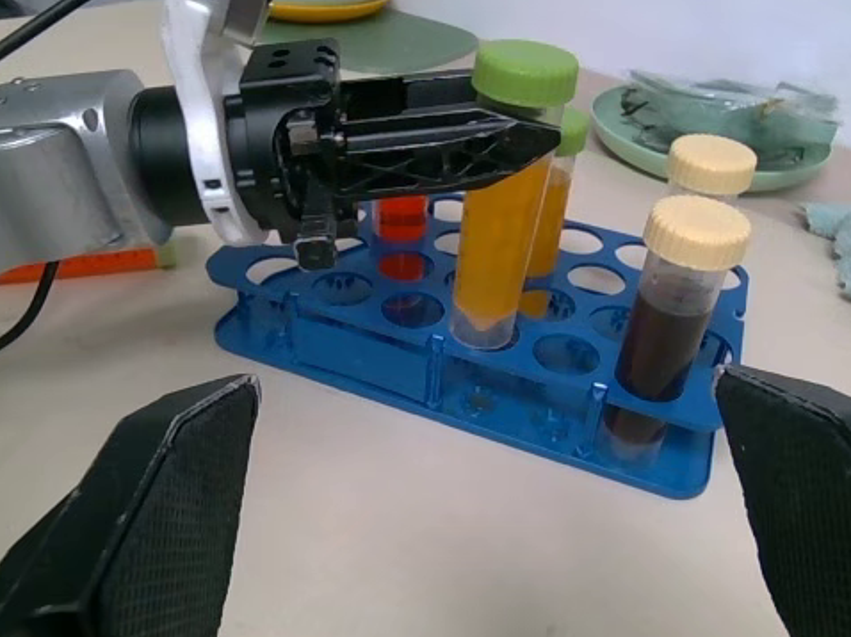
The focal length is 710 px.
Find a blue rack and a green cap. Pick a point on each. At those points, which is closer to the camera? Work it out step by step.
Blue rack: pixel (358, 331), depth ≈ 30.5 cm
Green cap: pixel (517, 73), depth ≈ 21.3 cm
Comparison: 21.3 < 30.5
Closer to the camera: green cap
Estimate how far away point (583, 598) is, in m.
0.251
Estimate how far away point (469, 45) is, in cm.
77.8
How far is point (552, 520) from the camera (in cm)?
27.9
